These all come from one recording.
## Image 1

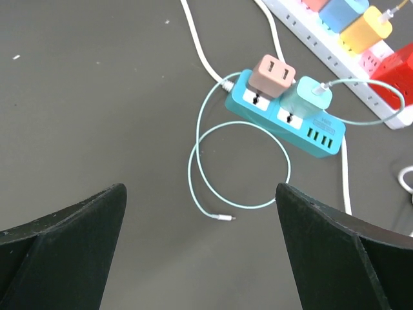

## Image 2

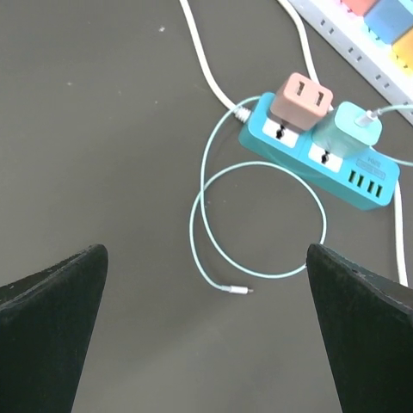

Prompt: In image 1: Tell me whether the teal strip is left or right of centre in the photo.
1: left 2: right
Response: 2

